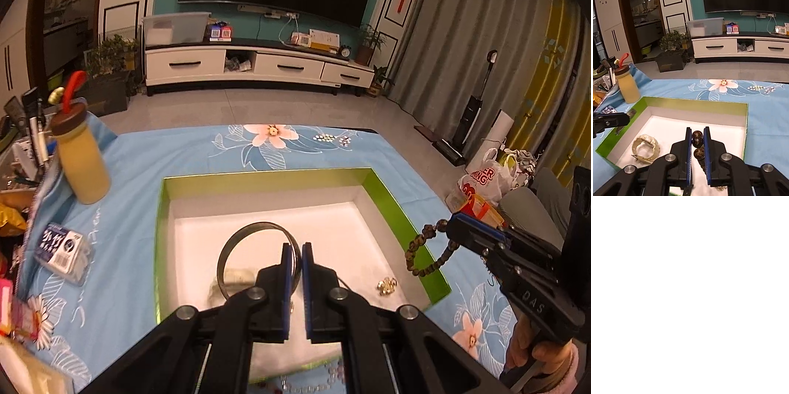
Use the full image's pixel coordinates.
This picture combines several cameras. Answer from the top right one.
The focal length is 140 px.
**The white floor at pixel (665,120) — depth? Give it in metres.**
0.372 metres

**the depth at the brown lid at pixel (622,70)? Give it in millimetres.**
428 millimetres

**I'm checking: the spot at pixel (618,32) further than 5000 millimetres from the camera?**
no

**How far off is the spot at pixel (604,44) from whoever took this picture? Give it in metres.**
2.525 metres

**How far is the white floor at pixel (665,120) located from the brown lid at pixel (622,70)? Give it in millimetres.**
243 millimetres

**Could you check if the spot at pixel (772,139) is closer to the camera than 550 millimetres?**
yes

